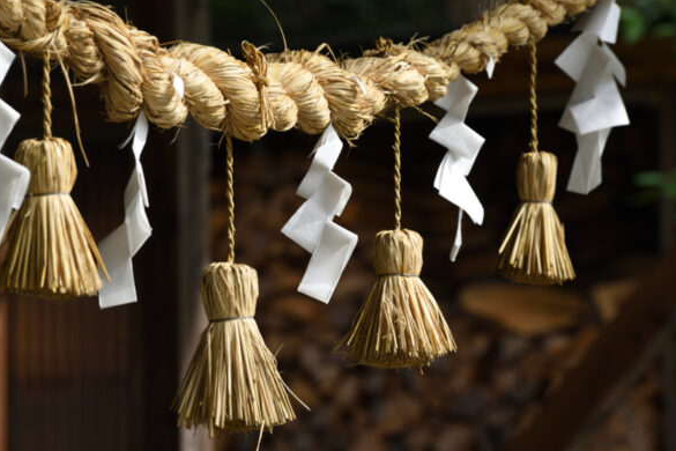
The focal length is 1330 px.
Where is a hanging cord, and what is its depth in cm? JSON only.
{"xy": [230, 197], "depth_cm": 141.6}
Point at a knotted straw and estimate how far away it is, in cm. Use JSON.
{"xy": [232, 348], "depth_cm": 140.1}
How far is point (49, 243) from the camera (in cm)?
128.1
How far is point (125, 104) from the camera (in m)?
1.343
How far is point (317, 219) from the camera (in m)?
1.533
